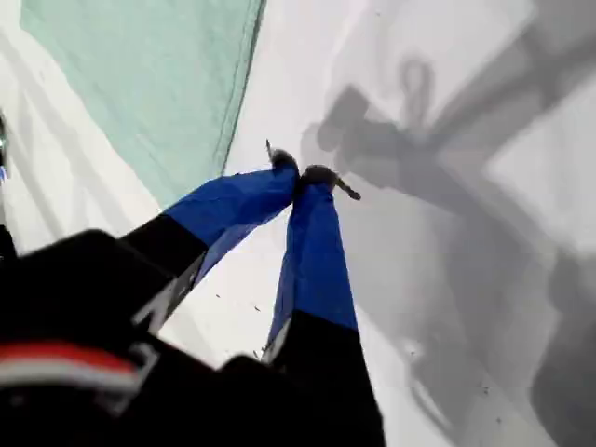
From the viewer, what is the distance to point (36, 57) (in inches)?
15.64

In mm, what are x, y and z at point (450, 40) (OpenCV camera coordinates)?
(49, -58, 145)

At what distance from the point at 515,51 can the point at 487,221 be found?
0.171ft

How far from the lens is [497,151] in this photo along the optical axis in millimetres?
143

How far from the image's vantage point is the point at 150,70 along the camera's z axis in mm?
269

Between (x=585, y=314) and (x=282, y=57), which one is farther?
(x=282, y=57)

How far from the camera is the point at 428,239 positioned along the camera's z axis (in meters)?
0.169

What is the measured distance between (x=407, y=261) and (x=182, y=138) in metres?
0.152

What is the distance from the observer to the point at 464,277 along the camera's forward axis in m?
0.162

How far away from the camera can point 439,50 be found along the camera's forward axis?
0.149 m

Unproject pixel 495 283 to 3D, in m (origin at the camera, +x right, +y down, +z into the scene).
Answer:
(0.068, 0.020, 0.155)

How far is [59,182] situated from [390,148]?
37.5 cm

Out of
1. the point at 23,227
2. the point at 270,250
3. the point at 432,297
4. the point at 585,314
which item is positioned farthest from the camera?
the point at 23,227

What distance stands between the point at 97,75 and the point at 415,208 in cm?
25.7

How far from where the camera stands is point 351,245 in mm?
196

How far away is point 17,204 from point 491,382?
0.585 meters

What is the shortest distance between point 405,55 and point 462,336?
10.3cm

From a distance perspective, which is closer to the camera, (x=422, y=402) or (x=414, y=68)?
(x=414, y=68)

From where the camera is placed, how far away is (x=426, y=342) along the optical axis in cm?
18.1

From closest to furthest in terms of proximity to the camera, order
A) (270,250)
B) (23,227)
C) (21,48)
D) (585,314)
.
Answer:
1. (585,314)
2. (270,250)
3. (21,48)
4. (23,227)

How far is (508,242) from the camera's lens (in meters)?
0.148

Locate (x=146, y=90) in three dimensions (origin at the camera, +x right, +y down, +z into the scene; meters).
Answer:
(-0.090, -0.080, 0.278)

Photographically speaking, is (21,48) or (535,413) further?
(21,48)
